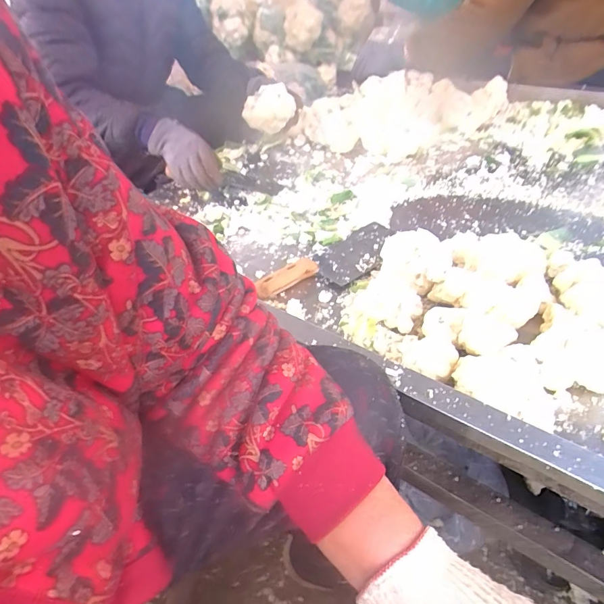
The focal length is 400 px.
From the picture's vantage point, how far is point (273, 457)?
0.262m

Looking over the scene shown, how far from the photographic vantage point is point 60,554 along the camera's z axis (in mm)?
179

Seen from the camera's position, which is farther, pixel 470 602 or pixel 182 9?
pixel 182 9

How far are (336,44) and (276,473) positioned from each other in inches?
69.84

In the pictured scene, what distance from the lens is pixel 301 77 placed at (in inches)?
63.94

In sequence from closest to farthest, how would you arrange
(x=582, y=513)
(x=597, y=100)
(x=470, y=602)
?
(x=470, y=602)
(x=582, y=513)
(x=597, y=100)

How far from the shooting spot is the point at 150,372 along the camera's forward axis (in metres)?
0.251

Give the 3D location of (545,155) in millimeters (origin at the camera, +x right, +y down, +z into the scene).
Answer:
(577, -347, 944)

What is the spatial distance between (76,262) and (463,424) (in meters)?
0.352

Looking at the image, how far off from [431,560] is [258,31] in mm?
2002

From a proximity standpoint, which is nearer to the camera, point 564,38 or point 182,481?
point 182,481

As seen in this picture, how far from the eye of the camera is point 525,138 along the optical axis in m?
0.988

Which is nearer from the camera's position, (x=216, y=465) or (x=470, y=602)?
(x=470, y=602)

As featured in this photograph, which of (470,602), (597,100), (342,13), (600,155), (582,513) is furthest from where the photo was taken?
(342,13)

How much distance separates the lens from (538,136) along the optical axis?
98.6cm

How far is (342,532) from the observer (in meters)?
0.252

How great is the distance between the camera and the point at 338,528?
0.254 meters

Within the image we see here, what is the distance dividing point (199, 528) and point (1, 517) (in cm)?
24.1

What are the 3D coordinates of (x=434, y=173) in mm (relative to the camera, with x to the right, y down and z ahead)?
(294, -287, 887)

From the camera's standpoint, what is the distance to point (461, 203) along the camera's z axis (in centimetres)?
79.8

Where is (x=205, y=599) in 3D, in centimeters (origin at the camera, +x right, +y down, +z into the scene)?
(-16.2, 49.7, 66.5)

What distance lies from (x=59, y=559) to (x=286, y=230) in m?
0.626

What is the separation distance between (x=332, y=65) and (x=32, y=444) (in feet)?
6.331
